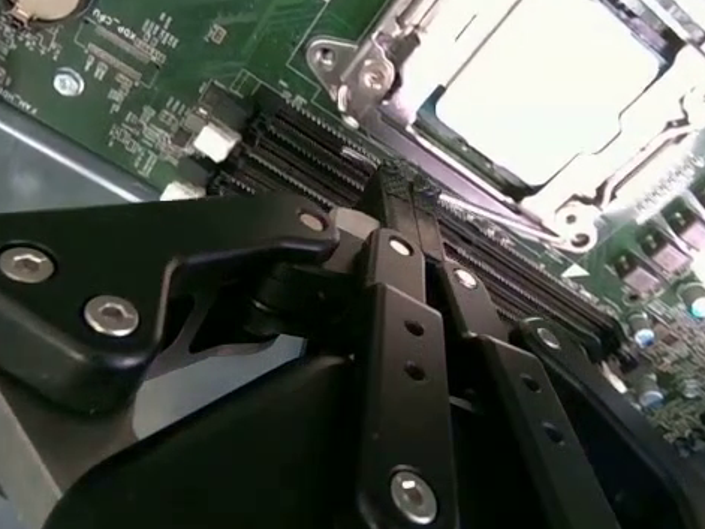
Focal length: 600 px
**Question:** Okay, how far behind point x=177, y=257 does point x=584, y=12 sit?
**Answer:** 46 mm

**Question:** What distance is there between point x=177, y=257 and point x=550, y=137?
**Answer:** 106 mm

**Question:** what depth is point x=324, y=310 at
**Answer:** 112 mm

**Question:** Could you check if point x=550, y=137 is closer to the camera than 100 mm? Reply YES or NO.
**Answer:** NO

